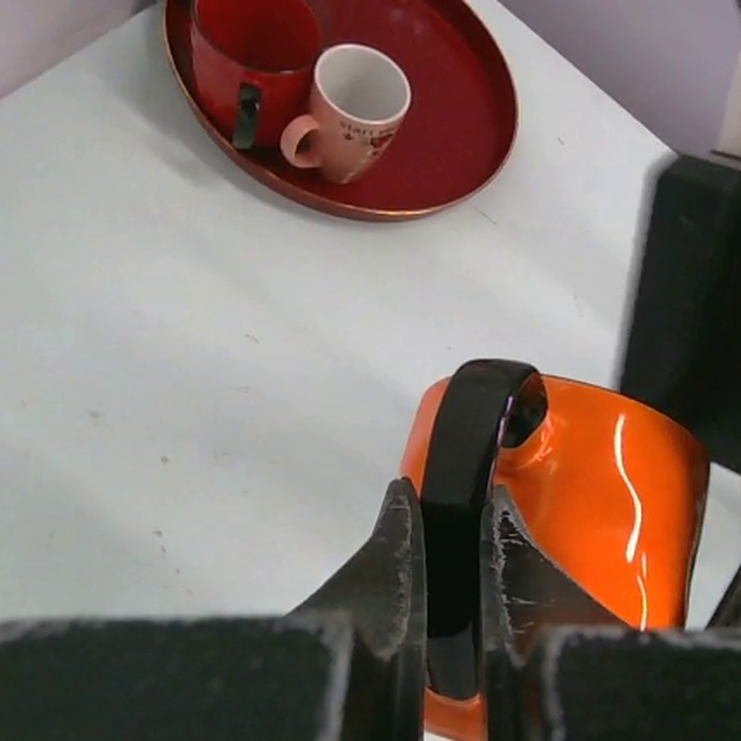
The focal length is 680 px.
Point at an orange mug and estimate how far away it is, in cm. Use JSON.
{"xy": [605, 478], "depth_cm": 15.8}
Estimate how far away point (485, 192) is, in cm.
60.4
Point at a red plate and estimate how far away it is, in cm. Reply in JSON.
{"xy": [452, 145], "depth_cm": 60.1}
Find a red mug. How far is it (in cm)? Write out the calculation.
Pixel: (257, 47)
Edges: (195, 74), (311, 74)
Size in the image = 311 - 195 = 116 px
Physical size: about 8.1 cm
Distance = focal length * physical size / size in the image = 680 * 8.1 / 116 = 47.5 cm
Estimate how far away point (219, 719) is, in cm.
3.2
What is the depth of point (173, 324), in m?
0.458
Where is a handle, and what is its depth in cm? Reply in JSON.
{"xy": [307, 159], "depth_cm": 49.7}
